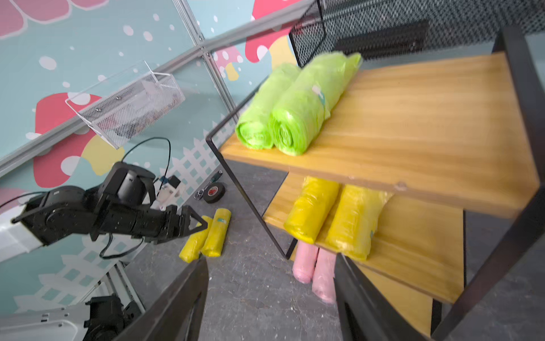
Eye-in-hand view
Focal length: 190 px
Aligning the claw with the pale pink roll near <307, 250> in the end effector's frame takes 8.5 cm to the right and 26.0 cm down.
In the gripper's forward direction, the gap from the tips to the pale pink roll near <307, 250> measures 23.9 cm.
